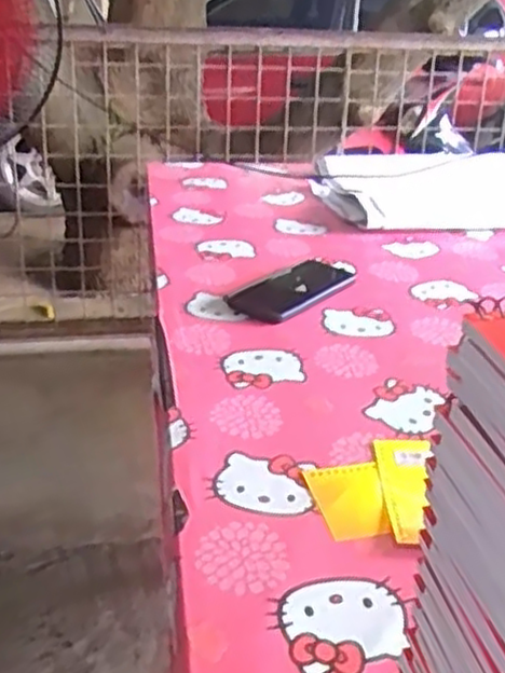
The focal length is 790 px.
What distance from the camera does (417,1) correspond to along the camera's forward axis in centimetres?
239.6

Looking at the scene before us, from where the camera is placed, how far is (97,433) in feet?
5.475

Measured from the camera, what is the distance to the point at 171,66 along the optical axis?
1429 millimetres

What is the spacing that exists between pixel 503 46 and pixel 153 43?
65.4 centimetres

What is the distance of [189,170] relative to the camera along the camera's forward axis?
1.445 m

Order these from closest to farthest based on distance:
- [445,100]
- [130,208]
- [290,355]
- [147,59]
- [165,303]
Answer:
[290,355] < [165,303] < [147,59] < [445,100] < [130,208]

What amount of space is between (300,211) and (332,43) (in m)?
0.411

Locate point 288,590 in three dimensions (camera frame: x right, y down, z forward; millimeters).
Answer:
(23, 161, 515)

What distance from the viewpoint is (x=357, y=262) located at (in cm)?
103.2

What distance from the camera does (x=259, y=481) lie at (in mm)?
618

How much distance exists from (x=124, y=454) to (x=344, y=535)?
1198 mm

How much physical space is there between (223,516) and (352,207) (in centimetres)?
72.5

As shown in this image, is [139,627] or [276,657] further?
[139,627]

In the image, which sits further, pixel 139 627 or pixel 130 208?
pixel 130 208

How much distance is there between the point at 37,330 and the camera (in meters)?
1.599

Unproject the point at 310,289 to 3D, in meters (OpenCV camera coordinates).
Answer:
(0.068, -0.056, 0.937)

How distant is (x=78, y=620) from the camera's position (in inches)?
62.94

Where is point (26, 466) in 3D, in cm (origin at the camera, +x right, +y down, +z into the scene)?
(-46.4, 26.6, 167.8)

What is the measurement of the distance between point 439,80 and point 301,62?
0.957ft

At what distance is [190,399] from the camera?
716 millimetres

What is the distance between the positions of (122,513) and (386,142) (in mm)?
974

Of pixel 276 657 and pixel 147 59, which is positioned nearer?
pixel 276 657

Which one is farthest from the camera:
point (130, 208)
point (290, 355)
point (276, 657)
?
point (130, 208)
